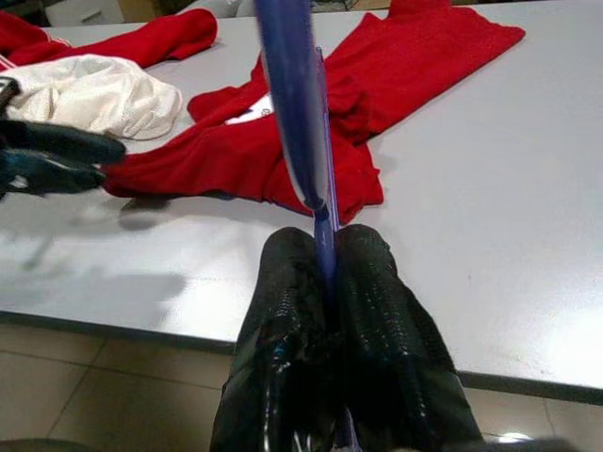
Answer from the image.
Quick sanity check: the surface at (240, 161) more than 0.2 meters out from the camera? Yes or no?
yes

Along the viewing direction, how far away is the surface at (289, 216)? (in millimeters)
293 millimeters

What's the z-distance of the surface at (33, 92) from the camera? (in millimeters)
421 millimeters

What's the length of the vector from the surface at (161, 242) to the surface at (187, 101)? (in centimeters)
24.8 centimeters

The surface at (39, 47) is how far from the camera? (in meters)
0.568 meters

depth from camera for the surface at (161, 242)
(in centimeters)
28.3 centimeters

